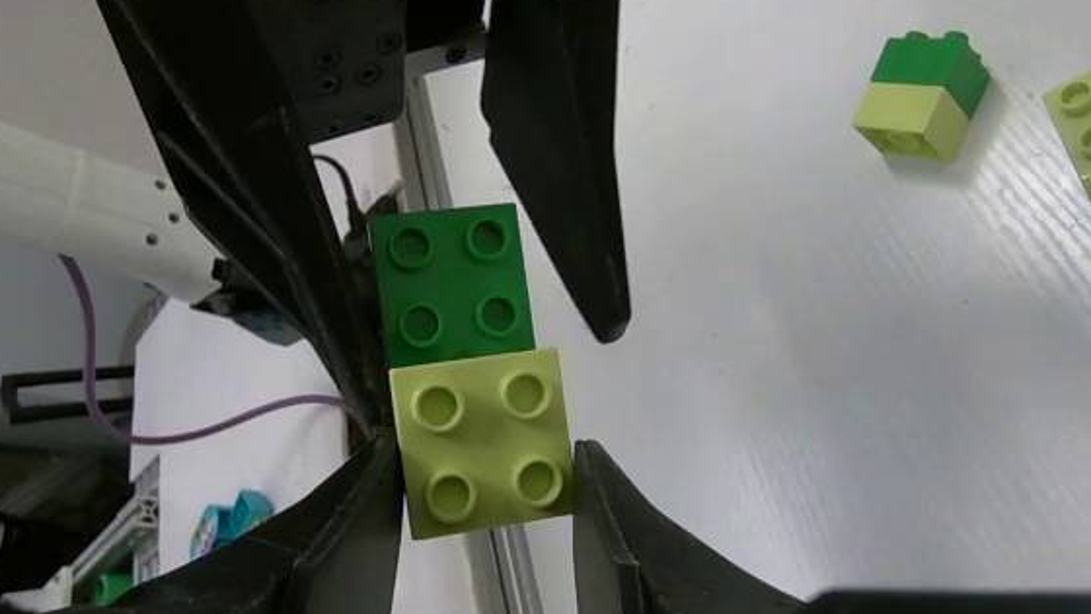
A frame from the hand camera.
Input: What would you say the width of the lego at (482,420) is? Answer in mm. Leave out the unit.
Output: 30
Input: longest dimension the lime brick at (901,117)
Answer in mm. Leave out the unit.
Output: 43
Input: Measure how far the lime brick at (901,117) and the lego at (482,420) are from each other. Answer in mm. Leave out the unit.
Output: 249
